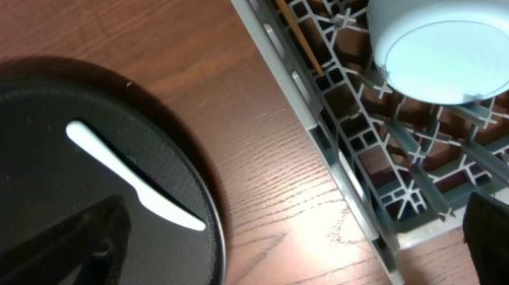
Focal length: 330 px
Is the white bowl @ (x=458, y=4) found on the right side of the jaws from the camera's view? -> Yes.
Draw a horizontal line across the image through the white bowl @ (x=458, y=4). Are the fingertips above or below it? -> Below.
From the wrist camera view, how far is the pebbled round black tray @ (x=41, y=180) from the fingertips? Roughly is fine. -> 15 inches.
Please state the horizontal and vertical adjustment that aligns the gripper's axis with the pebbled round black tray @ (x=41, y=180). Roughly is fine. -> Left by 11 inches; down by 6 inches.
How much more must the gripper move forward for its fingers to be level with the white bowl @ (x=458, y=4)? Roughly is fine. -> 5 inches.
